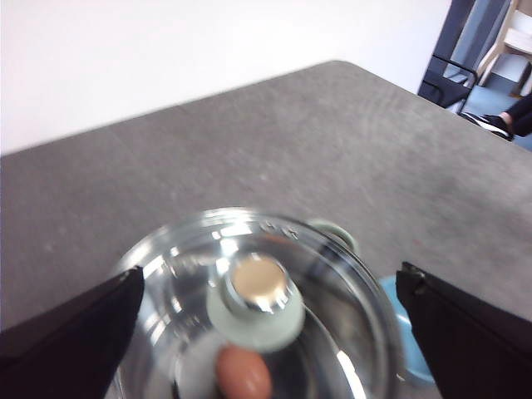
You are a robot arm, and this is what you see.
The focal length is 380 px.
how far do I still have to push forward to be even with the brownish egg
13.3 centimeters.

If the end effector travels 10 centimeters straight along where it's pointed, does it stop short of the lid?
Yes.

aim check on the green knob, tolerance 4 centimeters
No.

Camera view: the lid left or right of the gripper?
Right.

